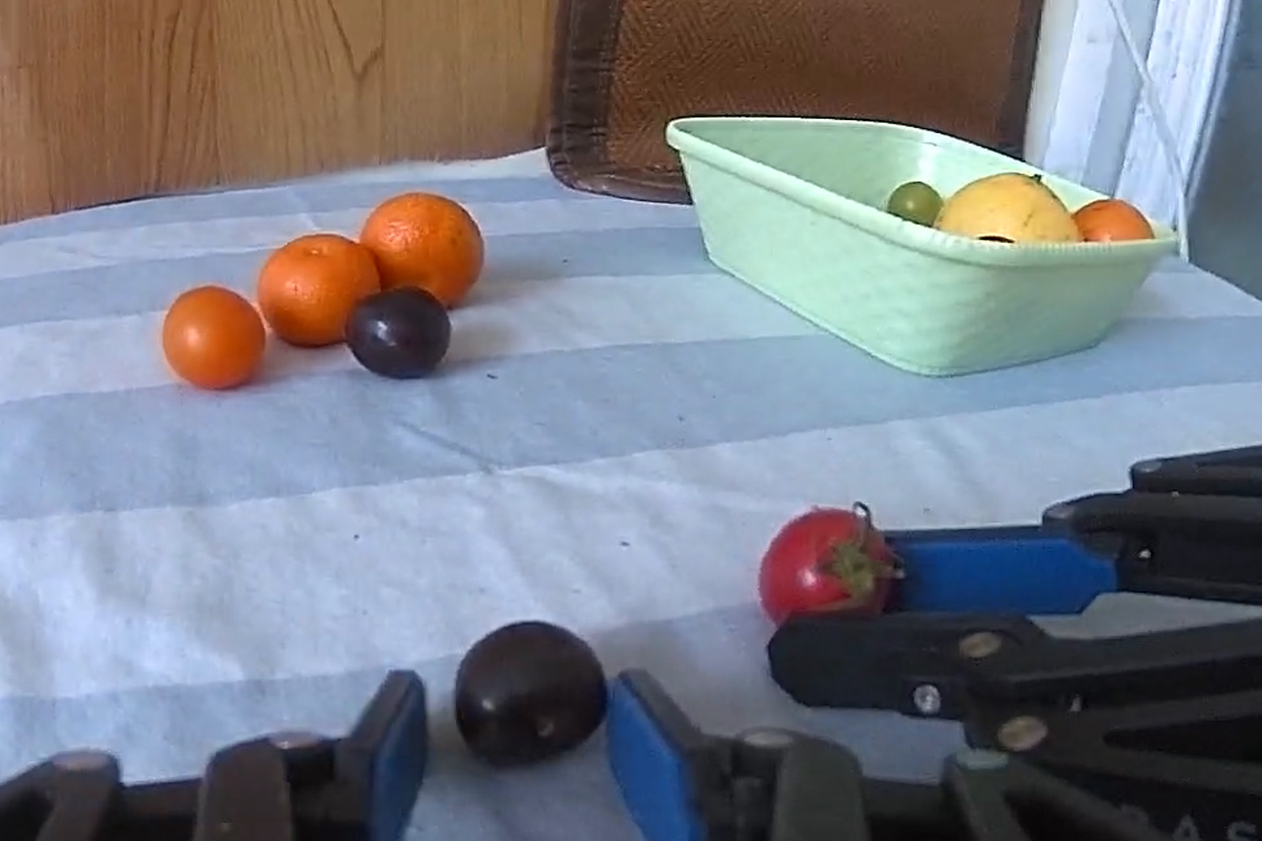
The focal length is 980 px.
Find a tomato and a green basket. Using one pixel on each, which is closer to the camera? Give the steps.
Tomato: at (831, 558), depth: about 18.1 cm
Green basket: at (787, 197), depth: about 31.4 cm
Compare the depths: 18.1 < 31.4
Closer: tomato
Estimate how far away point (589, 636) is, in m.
0.196
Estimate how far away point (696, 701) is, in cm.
18.3
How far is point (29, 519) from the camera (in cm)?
21.2
